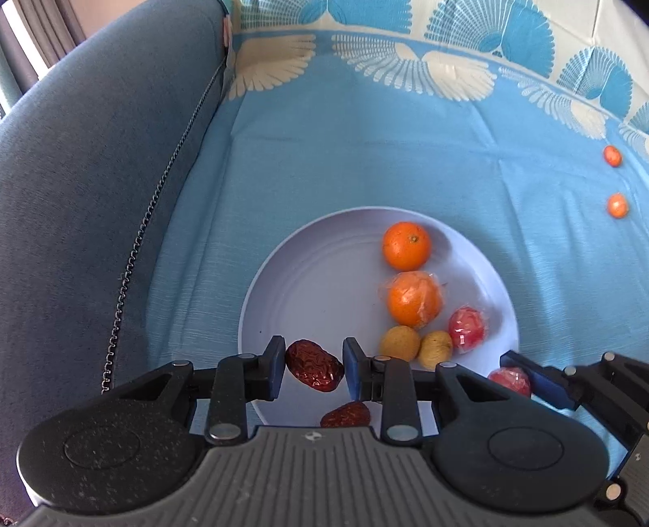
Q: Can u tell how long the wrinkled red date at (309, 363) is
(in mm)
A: 28 millimetres
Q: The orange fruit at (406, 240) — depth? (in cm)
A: 21.6 centimetres
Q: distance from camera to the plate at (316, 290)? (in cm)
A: 22.1 centimetres
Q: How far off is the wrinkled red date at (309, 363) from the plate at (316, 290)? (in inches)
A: 3.7 inches
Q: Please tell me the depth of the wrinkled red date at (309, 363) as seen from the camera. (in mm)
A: 130 millimetres
